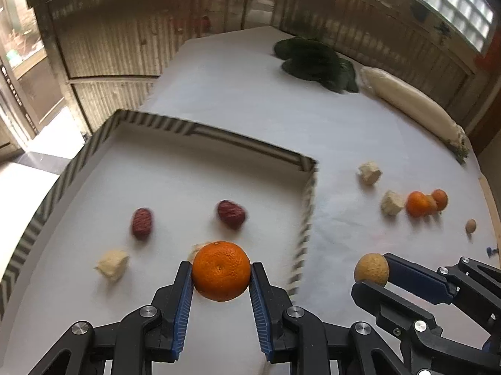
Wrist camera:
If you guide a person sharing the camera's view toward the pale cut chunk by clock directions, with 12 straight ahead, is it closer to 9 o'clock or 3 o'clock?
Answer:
9 o'clock
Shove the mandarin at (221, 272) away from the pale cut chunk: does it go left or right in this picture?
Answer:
right
